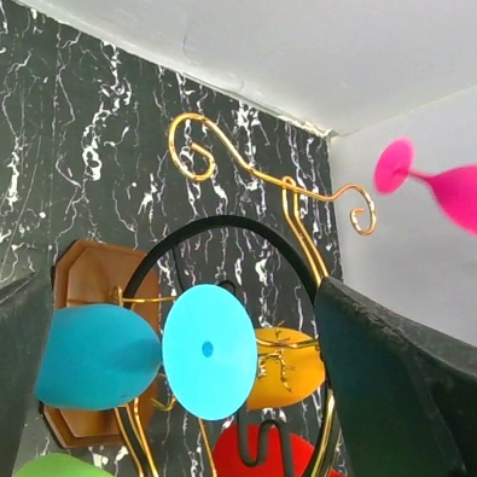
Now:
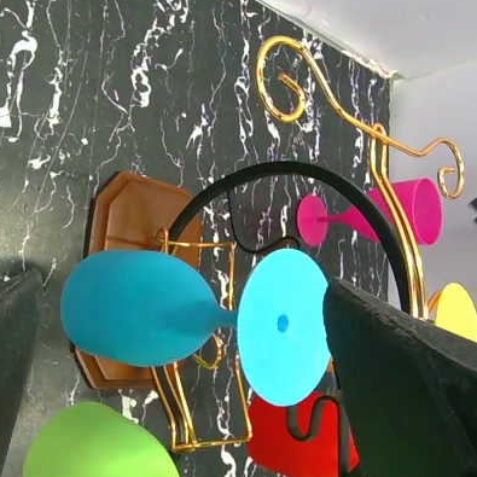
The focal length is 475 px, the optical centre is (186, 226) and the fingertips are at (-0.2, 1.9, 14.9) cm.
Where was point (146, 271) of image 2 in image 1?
[95, 319]
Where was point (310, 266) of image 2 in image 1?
[228, 297]
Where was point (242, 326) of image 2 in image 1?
[167, 352]
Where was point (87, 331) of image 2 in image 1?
[50, 384]
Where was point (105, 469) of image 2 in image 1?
out of view
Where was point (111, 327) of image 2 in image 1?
[67, 374]
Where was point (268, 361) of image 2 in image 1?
[196, 383]
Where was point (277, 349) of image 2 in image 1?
[203, 371]
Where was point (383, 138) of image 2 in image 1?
[293, 188]
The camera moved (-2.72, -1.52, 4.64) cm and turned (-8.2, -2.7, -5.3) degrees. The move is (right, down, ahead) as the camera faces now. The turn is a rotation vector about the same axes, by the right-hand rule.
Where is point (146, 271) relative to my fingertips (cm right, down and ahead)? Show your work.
In image 1: (95, 319)
Lens distortion: small
Without the rotation = (95, 319) rotated by (8.2, 2.7, 5.3) degrees = (114, 242)
Shift in x = 114 - 146 = -32 px
Pixels from centre = 114 - 186 = -72 px
Depth = (focal length * move right - pixels from centre * move ahead) / shift = (475 * (-2.72) - (-72) * 4.64) / (-32) = (-1292 - (-334.08)) / (-32) = -957.92 / (-32) = 29.9 cm
Right of the camera = (x - centre x) * depth / focal length = (146 - 186) * 29.9 / 475 = -2.5 cm
Down from the camera = (y - centre y) * depth / focal length = (271 - 226) * 29.9 / 475 = 2.8 cm
From the fingertips = (right, down, depth) - fingertips = (-2.5, 2.8, 29.9) - (-0.2, 1.9, 14.9) = (-2.3, 0.9, 15.0) cm
If I closed now, would that point be between the fingertips? no
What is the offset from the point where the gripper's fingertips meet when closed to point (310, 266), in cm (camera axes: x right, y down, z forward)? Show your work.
In image 1: (228, 297)
Lens distortion: small
Without the rotation = (228, 297) rotated by (8.2, 2.7, 5.3) degrees = (246, 233)
Shift in x = 246 - 310 = -64 px
Pixels from centre = 246 - 186 = 60 px
Depth = (focal length * move right - pixels from centre * move ahead) / shift = (475 * (-2.72) - 60 * 4.64) / (-64) = (-1292 - 278.4) / (-64) = -1570.4 / (-64) = 24.5 cm
Right of the camera = (x - centre x) * depth / focal length = (310 - 186) * 24.5 / 475 = 6.4 cm
Down from the camera = (y - centre y) * depth / focal length = (266 - 226) * 24.5 / 475 = 2.1 cm
From the fingertips = (right, down, depth) - fingertips = (6.4, 2.1, 24.5) - (-0.2, 1.9, 14.9) = (6.6, 0.2, 9.6) cm
If I closed now, would that point be between the fingertips? no
